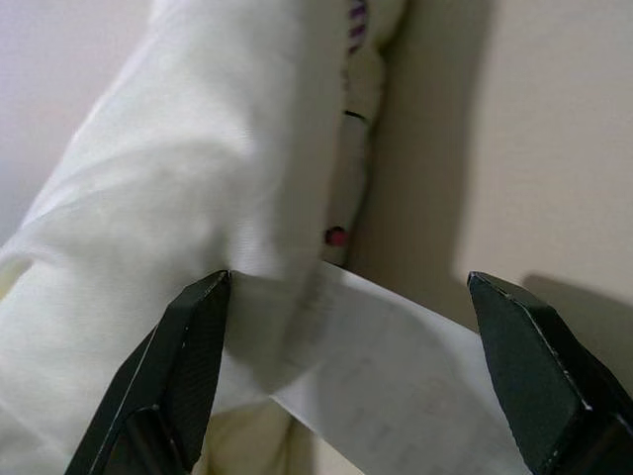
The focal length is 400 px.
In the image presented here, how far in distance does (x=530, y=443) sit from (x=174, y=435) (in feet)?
0.229

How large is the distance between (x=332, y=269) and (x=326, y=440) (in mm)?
52

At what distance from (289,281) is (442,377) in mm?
50

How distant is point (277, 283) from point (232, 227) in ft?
0.070

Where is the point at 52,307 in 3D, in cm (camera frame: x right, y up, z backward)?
(-6.3, -1.8, -9.5)

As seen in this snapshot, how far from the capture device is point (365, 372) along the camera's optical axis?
116 mm

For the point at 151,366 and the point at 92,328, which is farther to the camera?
the point at 92,328

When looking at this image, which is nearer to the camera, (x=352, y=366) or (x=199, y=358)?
(x=199, y=358)

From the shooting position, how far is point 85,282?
9.4 centimetres

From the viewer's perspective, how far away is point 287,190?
0.112 metres

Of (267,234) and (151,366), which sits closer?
(151,366)

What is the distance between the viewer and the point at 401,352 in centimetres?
11.3

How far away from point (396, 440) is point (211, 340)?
0.199 ft

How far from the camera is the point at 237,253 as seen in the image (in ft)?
0.346

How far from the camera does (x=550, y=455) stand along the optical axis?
0.245 feet

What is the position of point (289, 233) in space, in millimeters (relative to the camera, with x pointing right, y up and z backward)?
(-8, 0, -113)

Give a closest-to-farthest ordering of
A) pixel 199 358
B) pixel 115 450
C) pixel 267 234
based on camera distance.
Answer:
pixel 115 450
pixel 199 358
pixel 267 234

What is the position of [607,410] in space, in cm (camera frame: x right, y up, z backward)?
(4.7, -2.9, -6.5)

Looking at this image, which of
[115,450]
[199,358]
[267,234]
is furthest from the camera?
[267,234]

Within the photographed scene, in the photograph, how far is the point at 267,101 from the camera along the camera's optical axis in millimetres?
123

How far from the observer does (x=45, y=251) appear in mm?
97

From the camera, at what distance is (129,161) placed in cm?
11.5

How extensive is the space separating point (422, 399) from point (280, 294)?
0.161 feet
